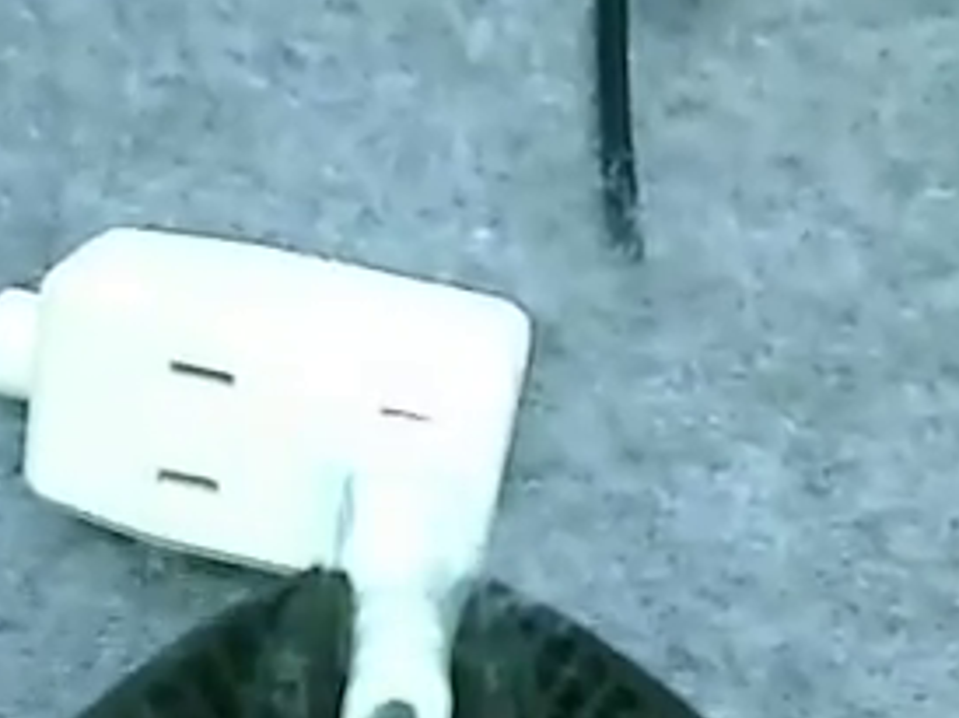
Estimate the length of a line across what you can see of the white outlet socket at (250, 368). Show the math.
Real span ~ 3.3 cm
Opposite edges: (210, 553), (276, 249)
Span in the image = sqrt((276 - 210)**2 + (553 - 249)**2) = 311 px
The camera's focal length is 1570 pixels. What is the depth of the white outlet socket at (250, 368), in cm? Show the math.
Depth = focal length * real span / span in the image = 1570 * 3.3 / 311 = 16.7 cm
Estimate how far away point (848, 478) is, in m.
0.174
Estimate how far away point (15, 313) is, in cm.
16.8
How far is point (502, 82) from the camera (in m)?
0.166
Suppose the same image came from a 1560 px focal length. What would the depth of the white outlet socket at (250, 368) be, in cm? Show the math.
Depth = focal length * real span / span in the image = 1560 * 3.3 / 311 = 16.6 cm
